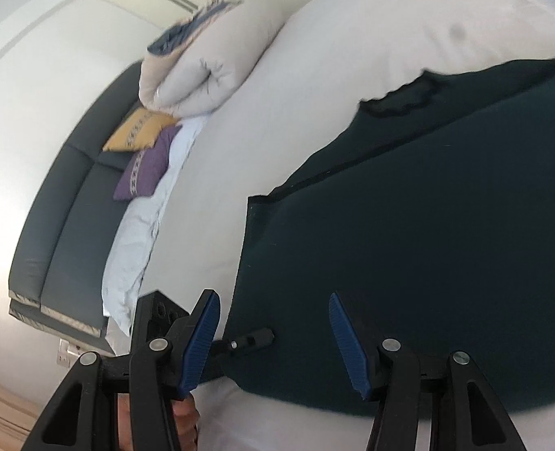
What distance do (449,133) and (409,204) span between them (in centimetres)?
7.4

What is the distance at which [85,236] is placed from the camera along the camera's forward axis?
1.05m

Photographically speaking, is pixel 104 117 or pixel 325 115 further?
pixel 104 117

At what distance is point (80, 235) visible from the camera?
1035 millimetres

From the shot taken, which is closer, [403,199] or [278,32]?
[403,199]

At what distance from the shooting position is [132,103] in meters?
1.24

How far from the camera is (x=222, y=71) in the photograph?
706 mm

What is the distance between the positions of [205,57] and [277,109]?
48.1 centimetres

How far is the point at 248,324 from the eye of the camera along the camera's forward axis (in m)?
0.23

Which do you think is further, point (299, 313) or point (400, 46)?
point (400, 46)

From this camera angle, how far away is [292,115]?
1.191ft

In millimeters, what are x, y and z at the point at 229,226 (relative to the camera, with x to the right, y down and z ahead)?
(-68, 1, 348)

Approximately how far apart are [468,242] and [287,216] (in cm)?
16.7

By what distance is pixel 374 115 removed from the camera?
0.740 feet

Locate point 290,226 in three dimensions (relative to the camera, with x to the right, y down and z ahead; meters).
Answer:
(0.012, 0.001, 0.236)

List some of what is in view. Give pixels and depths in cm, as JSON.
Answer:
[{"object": "dark headboard", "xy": [73, 221], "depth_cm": 102.2}, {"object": "folded beige duvet", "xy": [207, 67], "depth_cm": 70.3}, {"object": "bed", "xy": [320, 91], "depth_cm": 33.5}, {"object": "purple cushion", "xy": [146, 168], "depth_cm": 91.0}, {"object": "yellow cushion", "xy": [142, 130], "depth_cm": 99.0}]

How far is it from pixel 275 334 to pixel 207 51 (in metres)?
0.83

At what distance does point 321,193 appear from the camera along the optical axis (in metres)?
0.22
